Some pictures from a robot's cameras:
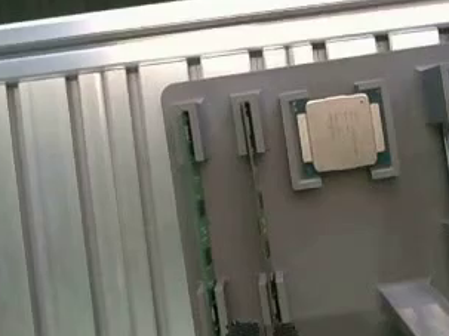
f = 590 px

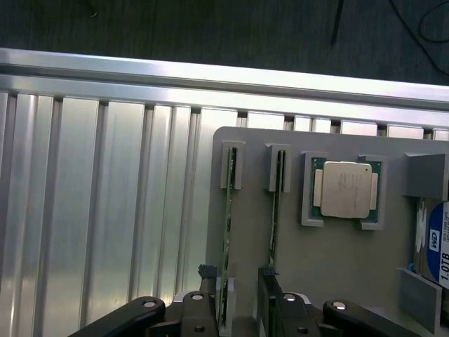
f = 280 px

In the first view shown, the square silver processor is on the right.
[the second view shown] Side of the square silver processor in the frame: right.
